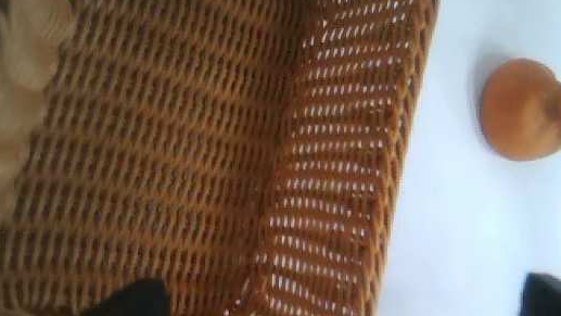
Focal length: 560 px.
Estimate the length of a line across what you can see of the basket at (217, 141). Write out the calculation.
Real size ≈ 17.5 cm
Opposite edges: (7, 204), (393, 204)
Apparent size = 393 - 7 = 386 px
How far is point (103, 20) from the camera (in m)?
0.267
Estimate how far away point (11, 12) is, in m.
0.221
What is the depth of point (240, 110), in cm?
31.6
